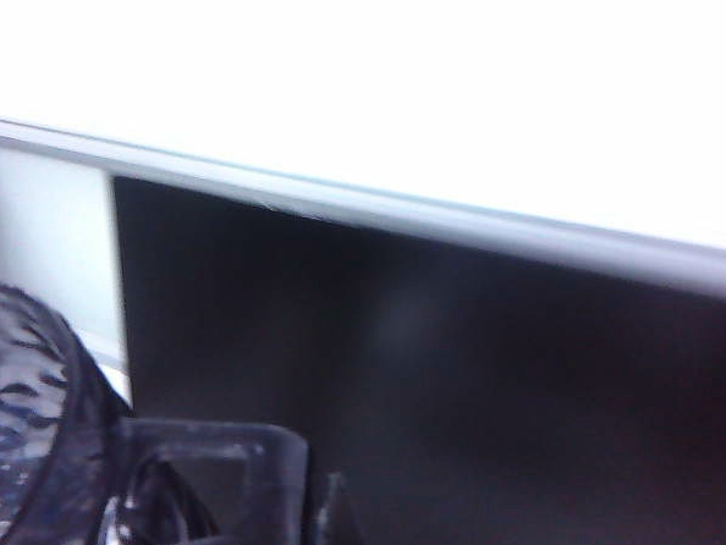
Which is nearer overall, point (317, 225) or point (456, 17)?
point (317, 225)

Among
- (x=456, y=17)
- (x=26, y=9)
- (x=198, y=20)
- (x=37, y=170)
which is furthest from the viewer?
(x=37, y=170)

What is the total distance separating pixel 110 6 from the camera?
54.7 centimetres

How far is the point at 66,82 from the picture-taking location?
1.995ft

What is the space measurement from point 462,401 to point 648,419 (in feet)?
0.292

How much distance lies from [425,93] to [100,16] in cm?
35.1

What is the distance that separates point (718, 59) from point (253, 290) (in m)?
0.326

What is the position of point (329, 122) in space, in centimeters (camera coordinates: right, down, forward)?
(-2.9, -13.1, 48.7)

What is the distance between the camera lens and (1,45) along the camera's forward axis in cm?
63.3

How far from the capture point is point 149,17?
1.742 feet

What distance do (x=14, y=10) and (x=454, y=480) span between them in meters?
0.658

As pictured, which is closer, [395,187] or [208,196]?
[208,196]

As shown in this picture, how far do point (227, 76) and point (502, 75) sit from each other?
0.835 ft

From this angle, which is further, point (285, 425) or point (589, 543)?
point (285, 425)

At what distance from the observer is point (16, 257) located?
2.524 feet

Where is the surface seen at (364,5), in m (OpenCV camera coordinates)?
(0.001, -0.210, 0.437)

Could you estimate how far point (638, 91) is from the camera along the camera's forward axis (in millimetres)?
375

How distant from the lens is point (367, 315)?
309 millimetres

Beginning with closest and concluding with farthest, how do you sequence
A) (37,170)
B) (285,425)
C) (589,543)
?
(589,543) < (285,425) < (37,170)

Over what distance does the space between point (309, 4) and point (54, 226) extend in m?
0.462

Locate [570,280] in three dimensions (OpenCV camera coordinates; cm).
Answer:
(9.4, 0.4, 25.2)

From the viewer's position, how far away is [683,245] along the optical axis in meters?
0.379

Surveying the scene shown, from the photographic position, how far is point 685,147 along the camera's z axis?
14.77 inches
